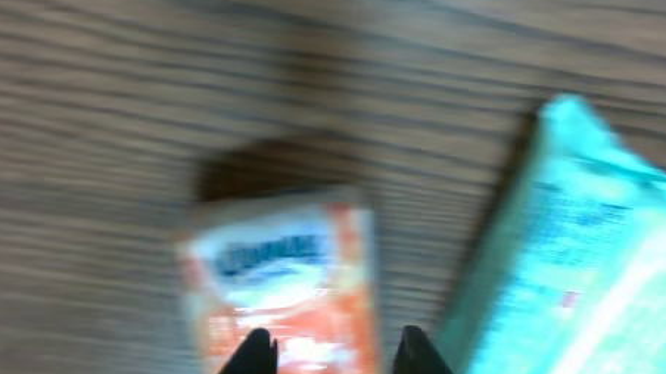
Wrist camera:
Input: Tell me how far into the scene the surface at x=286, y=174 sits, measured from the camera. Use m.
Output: Roughly 0.147 m.
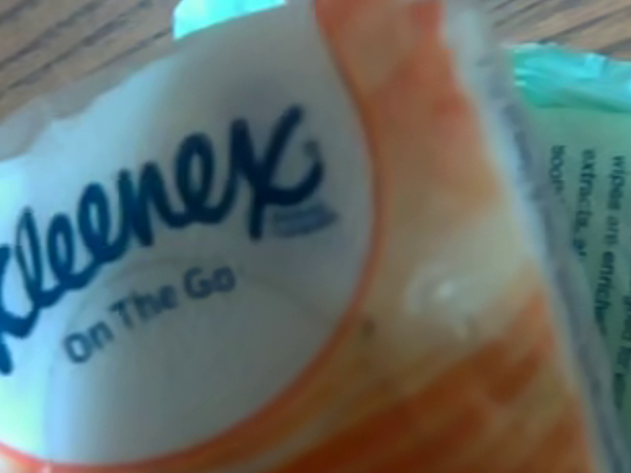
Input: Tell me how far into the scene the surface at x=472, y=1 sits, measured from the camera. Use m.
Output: Roughly 0.169 m.
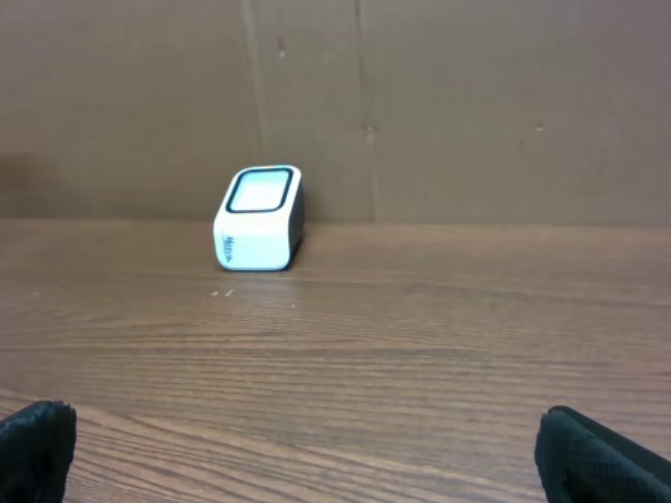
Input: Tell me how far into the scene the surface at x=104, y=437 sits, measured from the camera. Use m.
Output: Roughly 0.348 m.
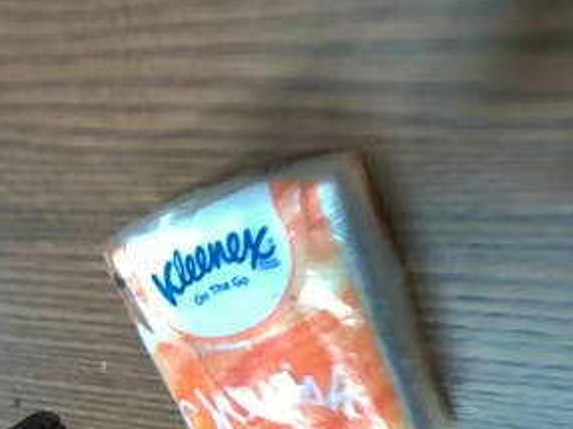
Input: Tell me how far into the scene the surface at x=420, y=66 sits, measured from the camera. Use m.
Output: Roughly 0.127 m.
